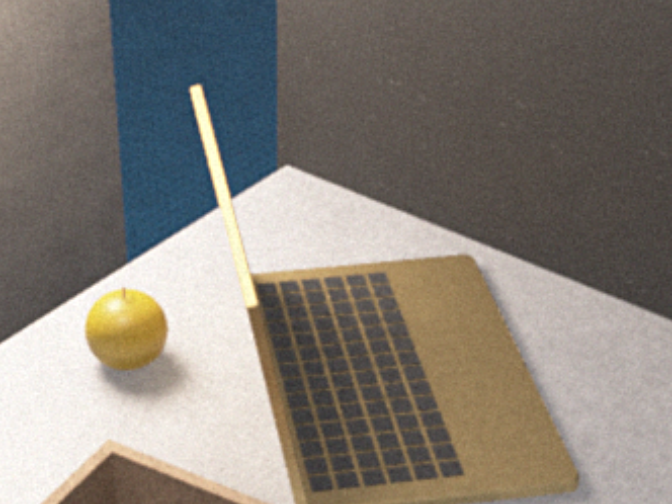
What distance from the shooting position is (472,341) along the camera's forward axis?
1.23 metres

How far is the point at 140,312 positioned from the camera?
117.8cm

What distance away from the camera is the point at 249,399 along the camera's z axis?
3.873ft

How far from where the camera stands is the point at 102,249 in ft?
5.58

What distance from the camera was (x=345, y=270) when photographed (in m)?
1.31

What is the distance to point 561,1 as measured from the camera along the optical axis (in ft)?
3.97

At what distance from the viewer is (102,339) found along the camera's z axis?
3.851 feet

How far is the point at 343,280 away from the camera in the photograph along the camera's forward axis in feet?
4.26
